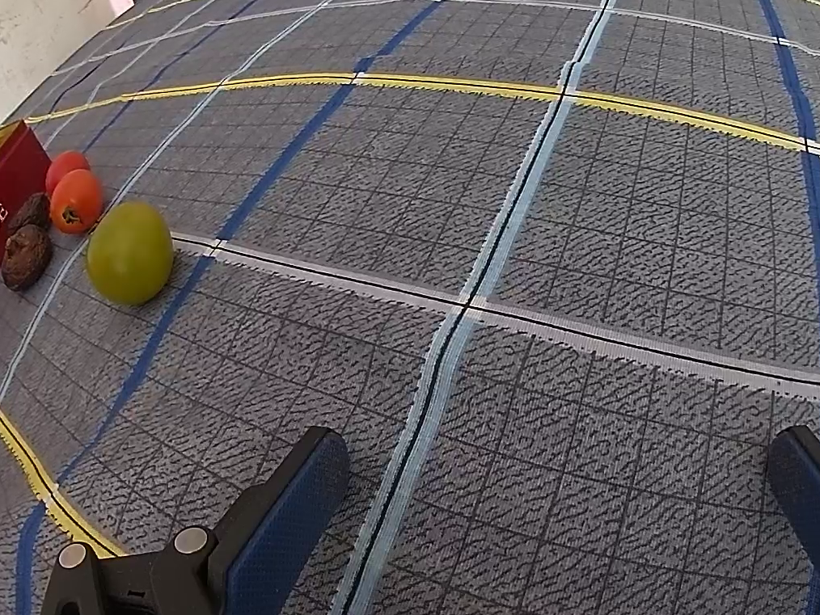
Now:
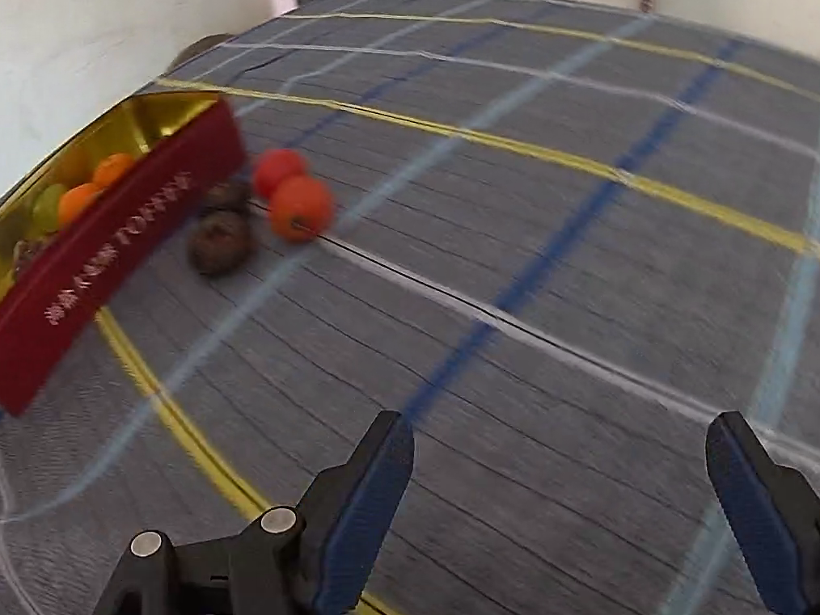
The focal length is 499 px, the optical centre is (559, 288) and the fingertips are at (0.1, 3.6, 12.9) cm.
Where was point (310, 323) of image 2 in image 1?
[83, 303]
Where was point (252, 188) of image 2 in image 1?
[47, 198]
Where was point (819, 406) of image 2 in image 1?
[556, 262]
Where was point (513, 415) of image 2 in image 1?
[214, 340]
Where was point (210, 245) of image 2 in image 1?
[12, 261]
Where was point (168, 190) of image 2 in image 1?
out of view
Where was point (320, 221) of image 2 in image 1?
[92, 208]
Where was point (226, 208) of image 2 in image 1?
[25, 223]
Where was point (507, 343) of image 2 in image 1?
[217, 269]
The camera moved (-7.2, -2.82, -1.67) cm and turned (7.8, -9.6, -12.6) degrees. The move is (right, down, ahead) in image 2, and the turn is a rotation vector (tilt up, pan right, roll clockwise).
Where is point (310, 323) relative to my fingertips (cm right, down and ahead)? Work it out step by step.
Same point in image 1: (83, 303)
Lens distortion: too large to triangulate
Estimated depth: about 18.5 cm
Right of the camera: about -10.2 cm
Down from the camera: about 1.4 cm
From the fingertips = (right, down, depth) - fingertips = (-10.2, 1.4, 18.5) - (0.1, 3.6, 12.9) = (-10.3, -2.2, 5.6) cm
Between the fingers? no
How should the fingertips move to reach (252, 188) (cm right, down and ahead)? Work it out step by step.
Same point in image 1: (47, 198)
Lens distortion: too large to triangulate
Estimated depth: about 24.1 cm
Right of the camera: about -17.5 cm
Down from the camera: about -5.7 cm
From the fingertips = (right, down, depth) - fingertips = (-17.5, -5.7, 24.1) - (0.1, 3.6, 12.9) = (-17.6, -9.3, 11.2) cm
Between the fingers? no
